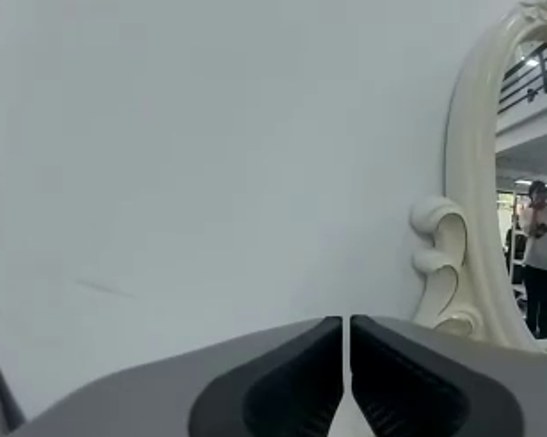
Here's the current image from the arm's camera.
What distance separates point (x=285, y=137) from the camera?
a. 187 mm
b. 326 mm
b.
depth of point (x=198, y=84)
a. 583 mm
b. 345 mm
b.
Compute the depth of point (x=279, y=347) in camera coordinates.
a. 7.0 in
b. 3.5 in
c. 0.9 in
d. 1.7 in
b.
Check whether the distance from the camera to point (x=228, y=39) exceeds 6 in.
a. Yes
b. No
a.
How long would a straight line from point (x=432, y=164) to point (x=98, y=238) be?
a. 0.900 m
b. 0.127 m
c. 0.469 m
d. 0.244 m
c.
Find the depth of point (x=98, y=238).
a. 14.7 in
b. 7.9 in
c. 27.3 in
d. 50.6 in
a.
